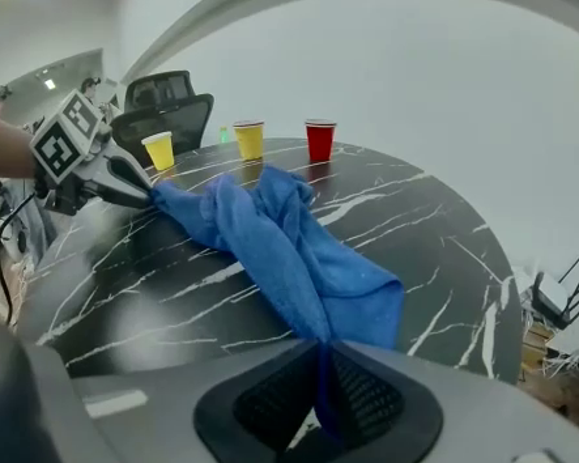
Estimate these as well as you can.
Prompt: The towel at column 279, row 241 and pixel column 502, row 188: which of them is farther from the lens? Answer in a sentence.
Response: Of the towel at column 279, row 241 and pixel column 502, row 188, the one sitting further away is pixel column 502, row 188.

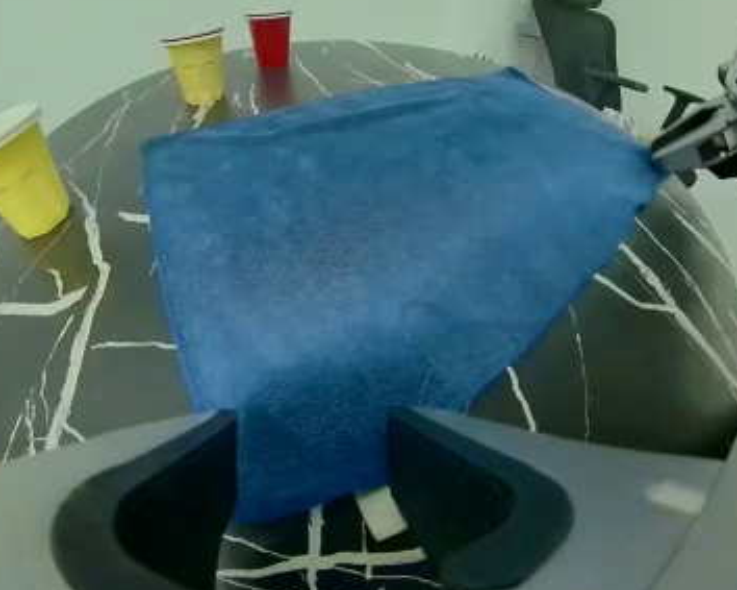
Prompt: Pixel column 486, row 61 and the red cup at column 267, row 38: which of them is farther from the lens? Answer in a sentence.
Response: Of pixel column 486, row 61 and the red cup at column 267, row 38, the one sitting further away is pixel column 486, row 61.

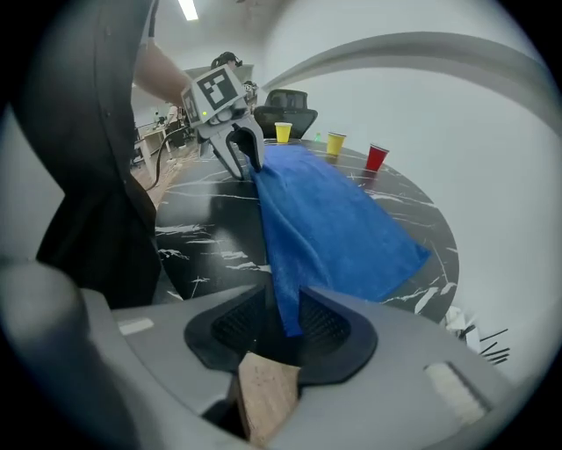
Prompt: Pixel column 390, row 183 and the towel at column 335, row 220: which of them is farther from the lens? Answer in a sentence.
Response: Of pixel column 390, row 183 and the towel at column 335, row 220, the one sitting further away is pixel column 390, row 183.

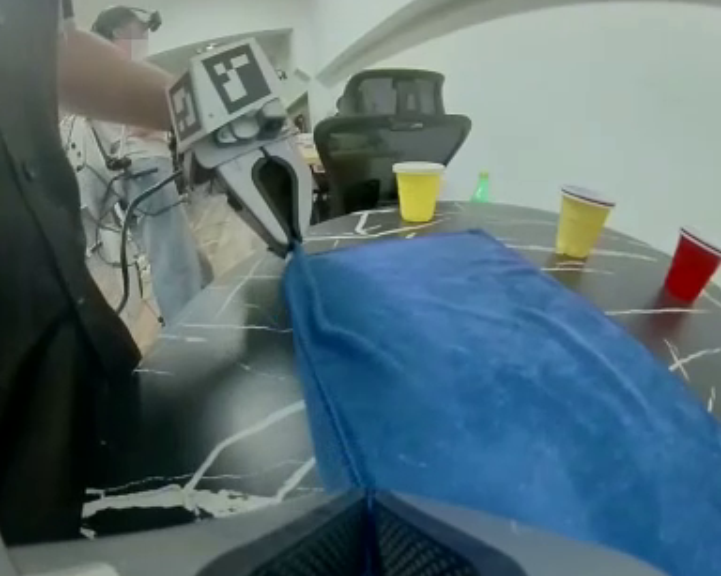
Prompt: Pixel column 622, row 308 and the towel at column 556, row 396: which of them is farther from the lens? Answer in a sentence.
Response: Of pixel column 622, row 308 and the towel at column 556, row 396, the one sitting further away is pixel column 622, row 308.

